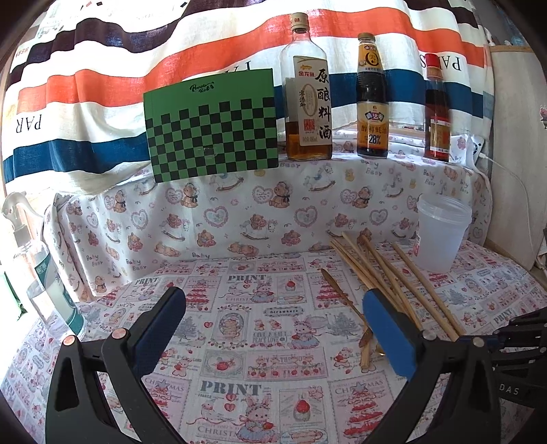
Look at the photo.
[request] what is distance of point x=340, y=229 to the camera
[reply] 333 mm.
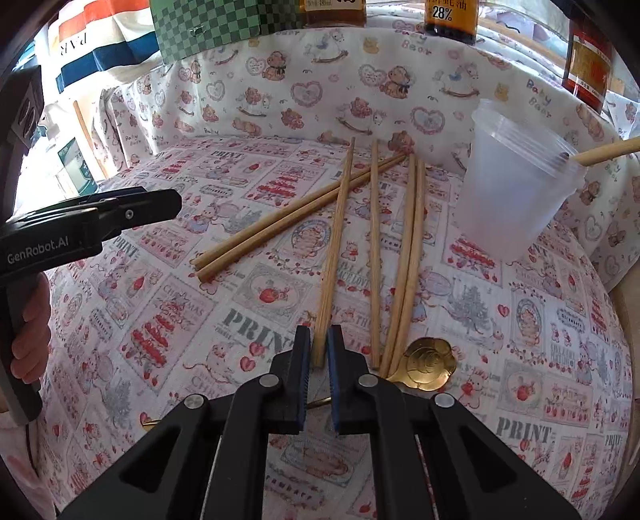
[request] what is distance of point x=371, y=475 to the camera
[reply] 86 mm.
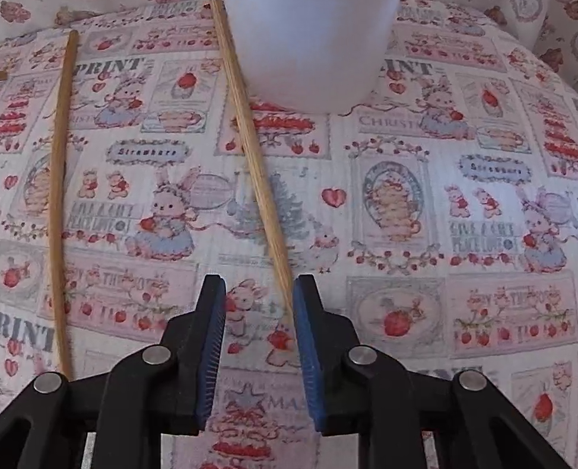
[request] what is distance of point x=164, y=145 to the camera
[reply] 169 mm.
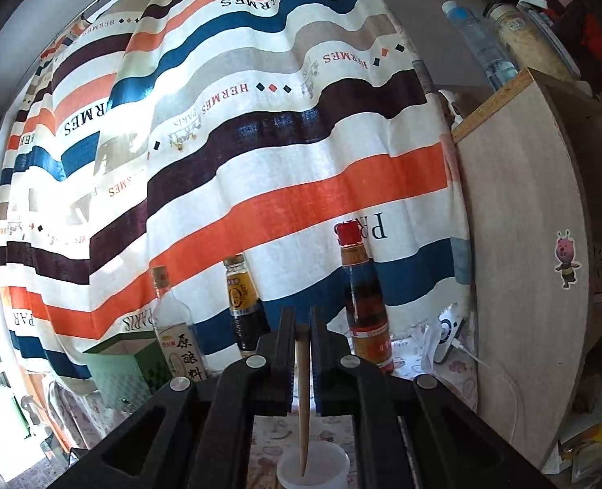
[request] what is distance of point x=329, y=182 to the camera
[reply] 393 mm.
